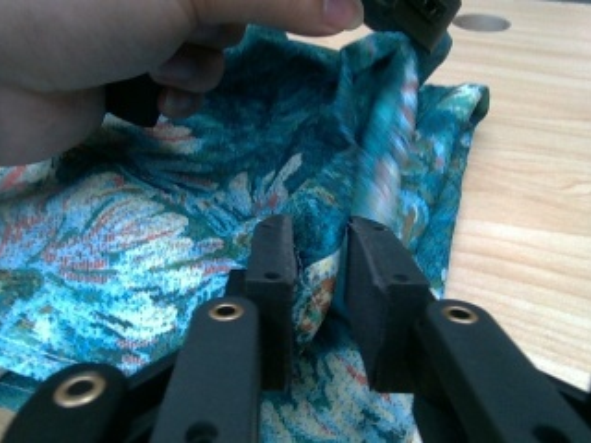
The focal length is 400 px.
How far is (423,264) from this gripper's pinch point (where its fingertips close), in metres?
0.063

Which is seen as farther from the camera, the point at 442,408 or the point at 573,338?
the point at 573,338

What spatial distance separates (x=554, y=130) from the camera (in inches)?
9.35

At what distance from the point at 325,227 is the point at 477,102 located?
14.1cm

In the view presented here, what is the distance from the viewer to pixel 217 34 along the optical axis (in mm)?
141

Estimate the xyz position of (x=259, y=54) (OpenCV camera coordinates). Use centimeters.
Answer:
(-1.9, -8.8, 21.0)

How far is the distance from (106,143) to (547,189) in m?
0.216

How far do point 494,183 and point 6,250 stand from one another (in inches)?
8.67

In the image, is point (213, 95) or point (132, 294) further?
point (213, 95)

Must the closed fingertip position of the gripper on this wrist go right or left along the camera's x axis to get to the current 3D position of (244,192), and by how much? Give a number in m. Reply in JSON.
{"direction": "left", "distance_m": 0.028}

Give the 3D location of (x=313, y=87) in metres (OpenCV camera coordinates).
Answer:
(0.009, -0.071, 0.213)

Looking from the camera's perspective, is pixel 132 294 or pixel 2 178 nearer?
pixel 132 294

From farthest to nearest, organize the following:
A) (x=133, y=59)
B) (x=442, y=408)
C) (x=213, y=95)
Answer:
(x=213, y=95)
(x=133, y=59)
(x=442, y=408)

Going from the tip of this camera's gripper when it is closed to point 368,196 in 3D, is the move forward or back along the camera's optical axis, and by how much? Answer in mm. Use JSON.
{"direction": "forward", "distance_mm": 21}

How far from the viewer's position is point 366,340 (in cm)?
8.4

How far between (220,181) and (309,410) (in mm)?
105

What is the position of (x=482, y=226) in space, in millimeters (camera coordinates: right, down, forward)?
(84, 2, 183)

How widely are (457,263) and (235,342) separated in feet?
0.430

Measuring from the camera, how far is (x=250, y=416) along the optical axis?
0.048 m

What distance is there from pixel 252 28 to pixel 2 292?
0.165 meters

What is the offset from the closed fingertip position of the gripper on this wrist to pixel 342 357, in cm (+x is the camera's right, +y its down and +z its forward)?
(0.7, 3.0, -0.5)

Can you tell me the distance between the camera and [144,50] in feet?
0.401

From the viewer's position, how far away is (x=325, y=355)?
0.359 feet

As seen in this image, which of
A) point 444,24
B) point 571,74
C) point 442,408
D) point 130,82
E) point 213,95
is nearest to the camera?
point 442,408

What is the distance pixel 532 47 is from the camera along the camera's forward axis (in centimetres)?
32.6

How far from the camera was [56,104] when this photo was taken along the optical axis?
0.440ft

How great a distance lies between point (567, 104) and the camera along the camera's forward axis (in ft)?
0.845
